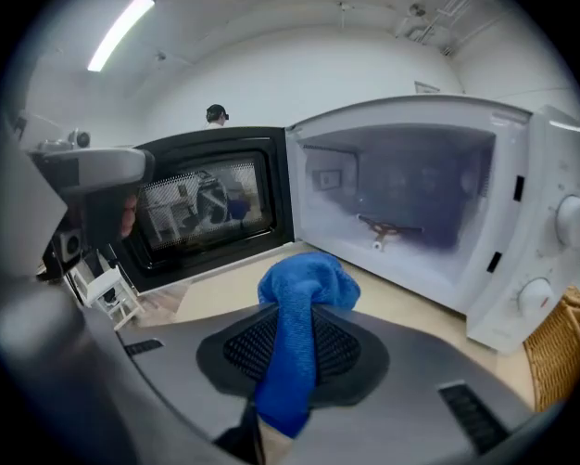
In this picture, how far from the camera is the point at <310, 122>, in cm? ~19.0 cm.
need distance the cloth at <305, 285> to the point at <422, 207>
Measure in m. ~0.359 m.
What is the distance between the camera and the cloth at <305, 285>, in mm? ~100 mm.
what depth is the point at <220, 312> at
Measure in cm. ~17.7 cm.
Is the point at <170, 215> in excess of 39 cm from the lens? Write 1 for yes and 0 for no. 0
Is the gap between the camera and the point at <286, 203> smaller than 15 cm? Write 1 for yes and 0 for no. 0
